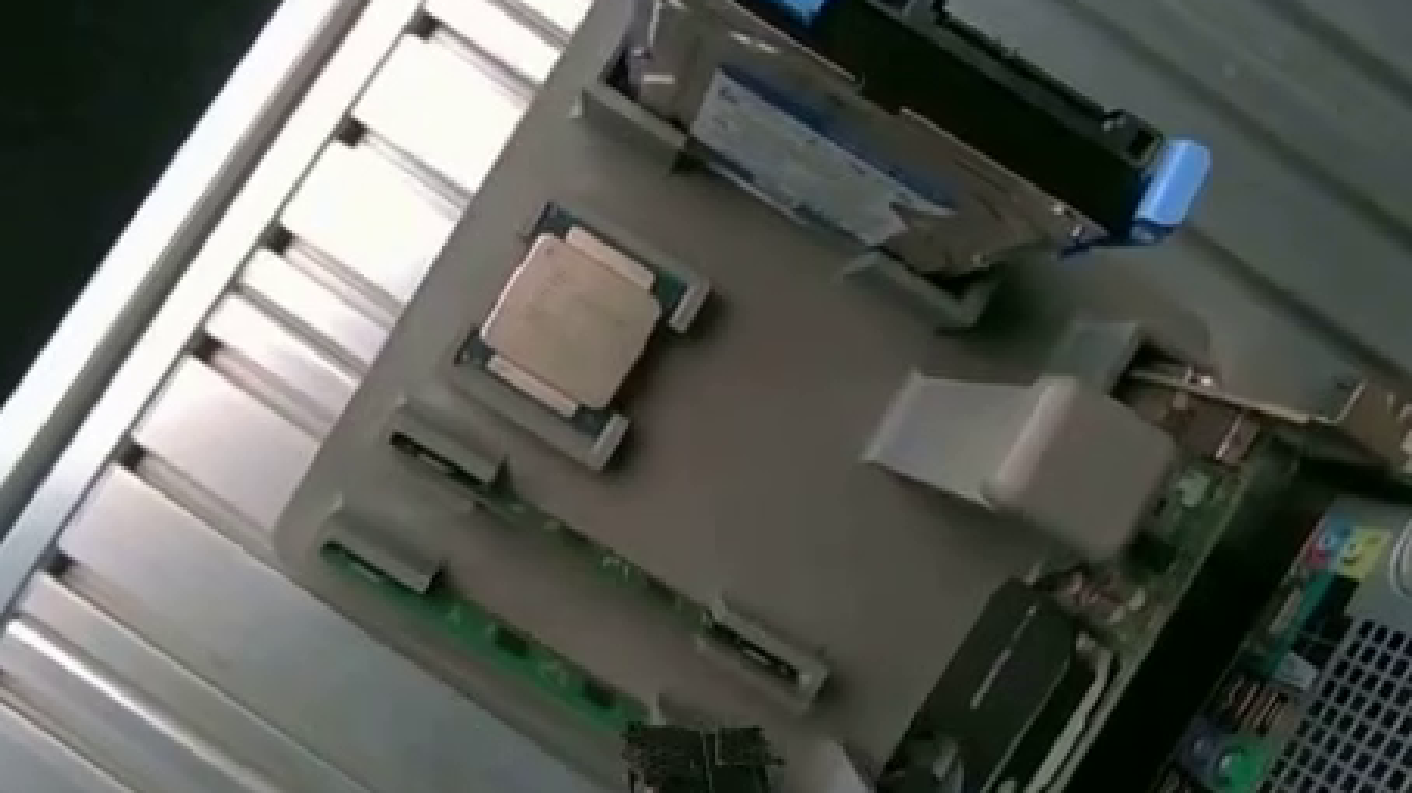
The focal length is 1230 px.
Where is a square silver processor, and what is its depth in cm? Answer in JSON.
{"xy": [573, 318], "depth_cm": 35.5}
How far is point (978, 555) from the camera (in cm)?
36.9
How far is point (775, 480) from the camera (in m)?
0.369
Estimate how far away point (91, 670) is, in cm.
37.5
